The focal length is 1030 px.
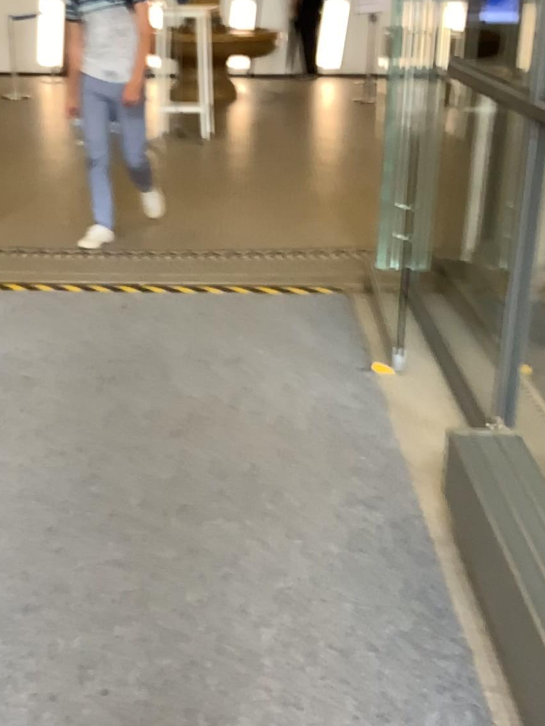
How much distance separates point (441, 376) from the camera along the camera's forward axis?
161 inches

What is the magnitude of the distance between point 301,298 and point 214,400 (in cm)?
128

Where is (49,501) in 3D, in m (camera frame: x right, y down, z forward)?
(-0.67, 0.42, 3.09)

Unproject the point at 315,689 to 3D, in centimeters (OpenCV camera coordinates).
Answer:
(10, 73, 231)

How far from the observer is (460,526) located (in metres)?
2.56

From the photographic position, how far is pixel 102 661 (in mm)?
2388

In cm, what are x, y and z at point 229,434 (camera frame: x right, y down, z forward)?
(-15, 25, 358)

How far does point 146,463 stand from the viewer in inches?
132

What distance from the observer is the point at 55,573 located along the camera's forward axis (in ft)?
8.92

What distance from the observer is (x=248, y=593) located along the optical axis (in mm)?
2667

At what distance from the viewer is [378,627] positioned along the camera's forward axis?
2.54 meters

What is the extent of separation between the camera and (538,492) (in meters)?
2.60

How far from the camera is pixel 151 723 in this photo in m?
2.19
